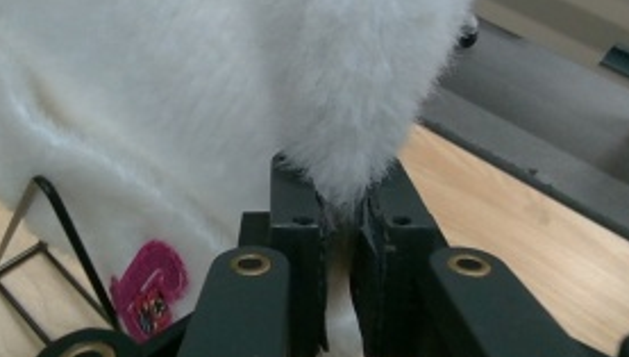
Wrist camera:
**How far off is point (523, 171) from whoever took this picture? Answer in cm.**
Roughly 144.1 cm from the viewpoint.

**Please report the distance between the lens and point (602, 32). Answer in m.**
Looks like 1.217 m.

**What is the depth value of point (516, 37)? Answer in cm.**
It's 199.2 cm away.

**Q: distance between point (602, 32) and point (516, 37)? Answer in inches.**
Straight line: 31.9 in.

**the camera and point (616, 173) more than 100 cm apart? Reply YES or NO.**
YES.

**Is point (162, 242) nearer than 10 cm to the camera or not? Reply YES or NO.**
NO.

